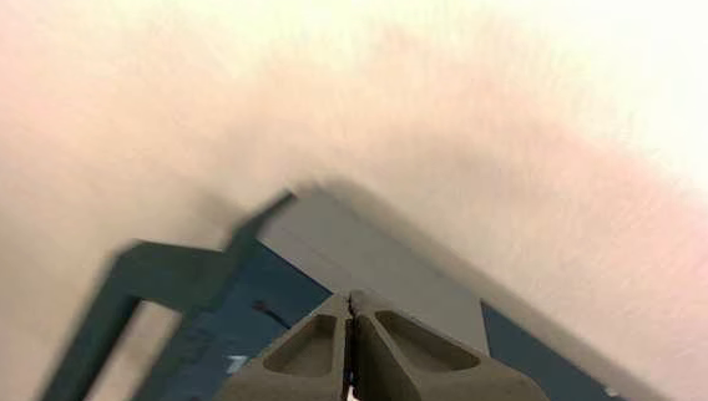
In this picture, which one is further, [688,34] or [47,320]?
[47,320]

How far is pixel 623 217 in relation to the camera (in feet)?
0.82

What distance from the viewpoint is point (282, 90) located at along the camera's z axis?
26.4cm

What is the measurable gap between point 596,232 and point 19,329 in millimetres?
342

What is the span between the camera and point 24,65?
0.28 m

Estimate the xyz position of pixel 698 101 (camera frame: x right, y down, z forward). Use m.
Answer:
(0.149, -0.043, 0.240)

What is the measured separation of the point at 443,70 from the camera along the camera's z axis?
25.1 cm

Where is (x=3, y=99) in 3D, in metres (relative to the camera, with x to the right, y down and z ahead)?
(-0.201, -0.058, 0.291)

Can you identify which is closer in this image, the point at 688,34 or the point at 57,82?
the point at 688,34

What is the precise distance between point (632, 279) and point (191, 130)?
229mm

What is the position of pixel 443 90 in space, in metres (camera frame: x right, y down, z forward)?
(0.041, -0.051, 0.252)

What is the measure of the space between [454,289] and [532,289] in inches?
1.61

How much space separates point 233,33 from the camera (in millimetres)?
263

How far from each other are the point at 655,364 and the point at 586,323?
37 mm

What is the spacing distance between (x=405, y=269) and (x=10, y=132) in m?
0.24

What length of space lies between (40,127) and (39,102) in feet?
0.05

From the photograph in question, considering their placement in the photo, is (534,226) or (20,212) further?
(20,212)

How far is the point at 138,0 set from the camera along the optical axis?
0.880ft

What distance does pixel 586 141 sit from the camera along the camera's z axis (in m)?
0.25

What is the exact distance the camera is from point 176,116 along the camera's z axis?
0.28 meters

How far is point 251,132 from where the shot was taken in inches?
10.65
